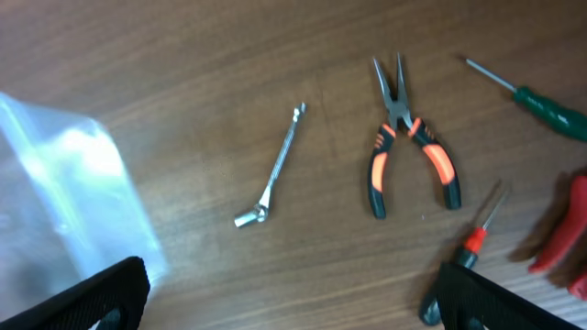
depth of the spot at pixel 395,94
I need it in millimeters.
Approx. 303mm
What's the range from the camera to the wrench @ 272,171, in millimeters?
Approx. 313mm
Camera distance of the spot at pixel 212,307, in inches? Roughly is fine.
Approx. 12in
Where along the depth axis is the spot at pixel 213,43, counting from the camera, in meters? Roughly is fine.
Approx. 0.35m
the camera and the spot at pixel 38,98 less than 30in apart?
Yes
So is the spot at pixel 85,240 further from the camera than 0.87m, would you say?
No
